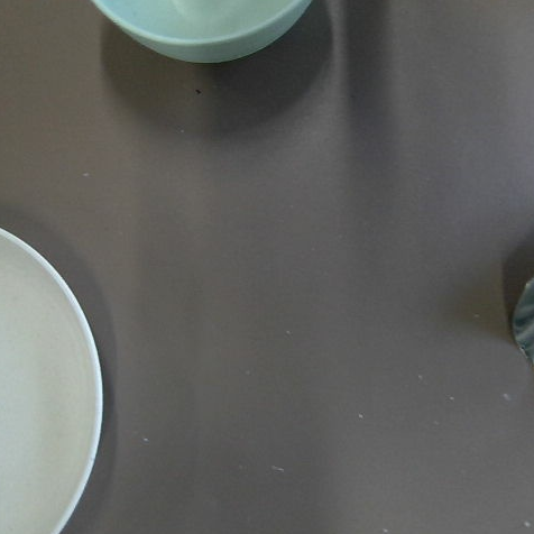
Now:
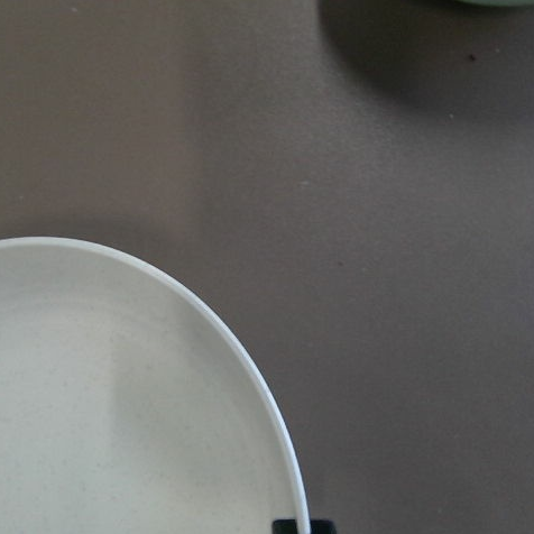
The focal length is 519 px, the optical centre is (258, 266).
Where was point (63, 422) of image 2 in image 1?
out of view
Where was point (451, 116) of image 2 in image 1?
[184, 132]
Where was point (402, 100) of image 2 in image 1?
[152, 121]
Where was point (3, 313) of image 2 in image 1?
out of view
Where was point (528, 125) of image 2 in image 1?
[232, 139]
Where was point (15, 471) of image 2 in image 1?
out of view
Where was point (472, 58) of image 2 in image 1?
[201, 92]
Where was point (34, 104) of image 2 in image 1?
out of view
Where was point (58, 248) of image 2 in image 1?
out of view
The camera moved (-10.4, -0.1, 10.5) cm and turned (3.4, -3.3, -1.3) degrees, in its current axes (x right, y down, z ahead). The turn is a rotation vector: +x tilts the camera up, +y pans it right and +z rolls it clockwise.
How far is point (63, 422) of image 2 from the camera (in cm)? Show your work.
In image 1: out of view, so can't triangulate
Depth ~ 20.5 cm
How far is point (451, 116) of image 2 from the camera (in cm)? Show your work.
In image 1: (184, 132)
Lens distortion: small
Corrected for the turn = (184, 132) rotated by (-3.4, 3.3, 1.3) degrees = (218, 164)
Disparity in x = 218 - 451 = -233 px
Pixels from centre = 218 - 258 = -40 px
Depth = (focal length * move right - pixels from centre * move ahead) / disparity = (519 * (-10.4) - (-40) * 10.5) / (-233) = (-5397.6 - (-420)) / (-233) = -4977.6 / (-233) = 21.4 cm
